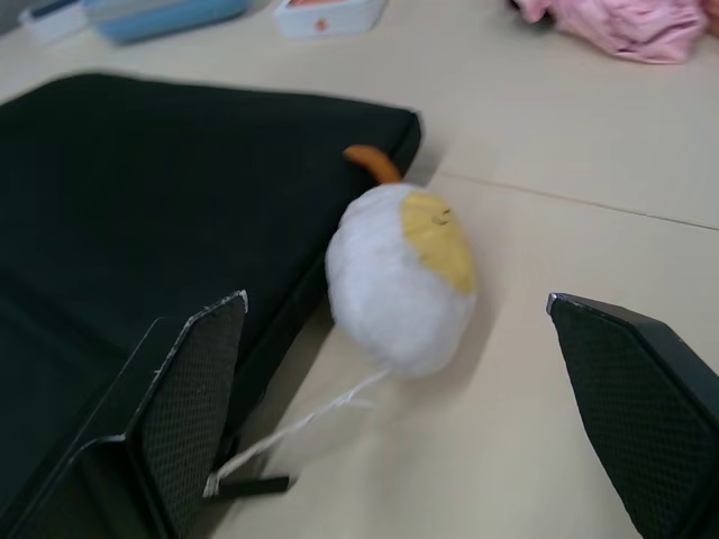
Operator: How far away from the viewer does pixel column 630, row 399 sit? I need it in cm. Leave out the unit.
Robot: 7.3
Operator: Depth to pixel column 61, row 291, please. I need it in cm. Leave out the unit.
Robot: 20.3
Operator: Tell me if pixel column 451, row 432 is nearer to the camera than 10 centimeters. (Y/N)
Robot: N
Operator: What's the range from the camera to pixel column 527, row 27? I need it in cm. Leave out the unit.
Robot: 37.1
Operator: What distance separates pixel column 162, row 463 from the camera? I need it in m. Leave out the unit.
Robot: 0.063
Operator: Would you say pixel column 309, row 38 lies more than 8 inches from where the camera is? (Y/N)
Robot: Y
